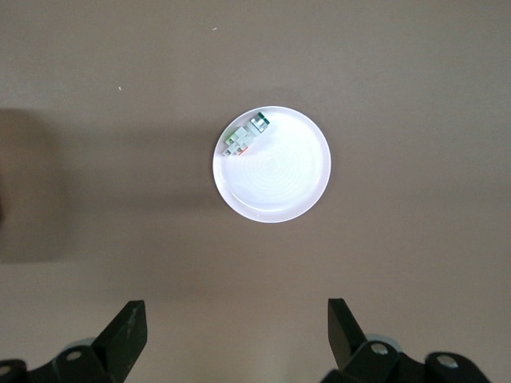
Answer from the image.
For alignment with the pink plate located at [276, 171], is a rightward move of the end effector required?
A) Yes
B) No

A

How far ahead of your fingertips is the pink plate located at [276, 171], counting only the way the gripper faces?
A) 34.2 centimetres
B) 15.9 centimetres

A

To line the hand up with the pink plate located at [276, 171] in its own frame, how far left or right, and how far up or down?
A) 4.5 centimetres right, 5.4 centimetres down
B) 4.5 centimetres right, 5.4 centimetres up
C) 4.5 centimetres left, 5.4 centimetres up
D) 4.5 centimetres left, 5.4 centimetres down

B

